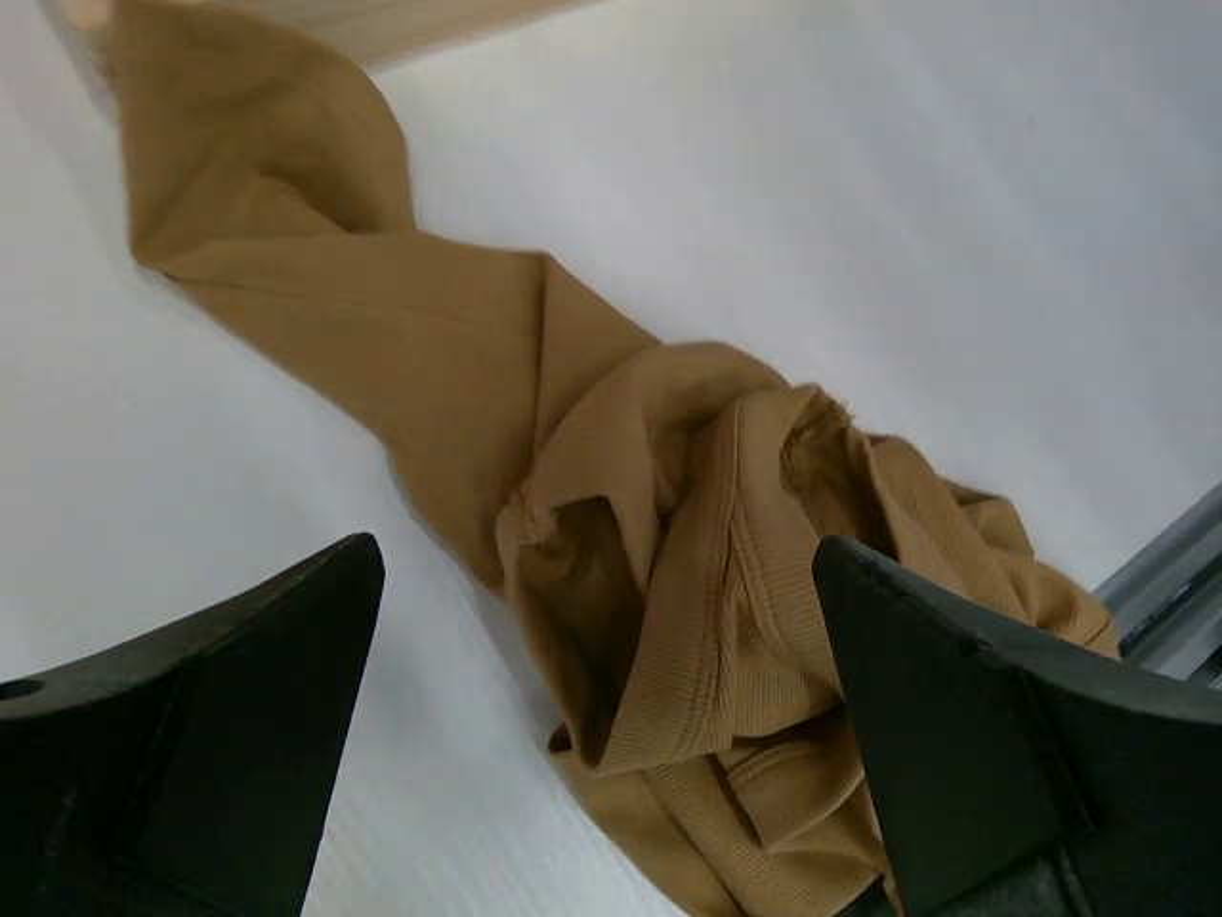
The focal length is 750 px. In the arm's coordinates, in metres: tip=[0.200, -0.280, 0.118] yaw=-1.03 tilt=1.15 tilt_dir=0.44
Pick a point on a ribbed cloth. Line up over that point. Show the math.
Ribbed cloth: pixel (638, 488)
Spot straight below the gripper: (548, 600)
Gap right in the image ≈ 0.020 m
Gap up in the image ≈ 0.027 m
Image right, in the arm's axes = (cos(yaw), sin(yaw)) = (cos(-1.03), sin(-1.03)) = (0.515, -0.857)
Image up, in the arm's axes = (-sin(yaw), cos(yaw)) = (0.857, 0.515)
Move = gap right × image right + gap up × image up = 0.020 × (0.515, -0.857) + 0.027 × (0.857, 0.515) = (0.033, -0.003) m
New position = tip + move = (0.200, -0.280) + (0.033, -0.003) = (0.233, -0.283) m
Distance to move = √(0.033² + (-0.003)²) = 0.033 m
Lined up to begin with (within 0.02 m)? 0.033 ≥ 0.02, so no
